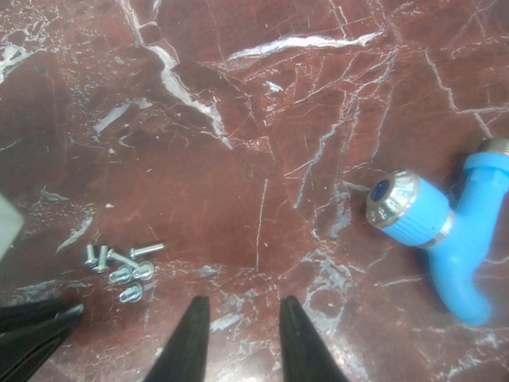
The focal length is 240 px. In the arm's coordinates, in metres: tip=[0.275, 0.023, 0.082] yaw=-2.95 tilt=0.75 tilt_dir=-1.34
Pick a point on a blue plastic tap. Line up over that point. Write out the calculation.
Blue plastic tap: pixel (424, 216)
Where the gripper would land: (249, 283)
Gap right in the image ~ 0.099 m
Gap up in the image ~ 0.037 m
Image right, in the arm's axes = (cos(yaw), sin(yaw)) = (cos(-2.95), sin(-2.95)) = (-0.982, -0.190)
Image up, in the arm's axes = (-sin(yaw), cos(yaw)) = (0.190, -0.982)
Move = gap right * image right + gap up * image up = 0.099 * (-0.982, -0.190) + 0.037 * (0.190, -0.982) = (-0.090, -0.055) m
New position = tip + move = (0.275, 0.023) + (-0.090, -0.055) = (0.185, -0.032) m
Length of the move = sqrt((-0.090)**2 + (-0.055)**2) = 0.105 m
Lined up before the move (within 0.02 m)? 0.105 >= 0.02, so no
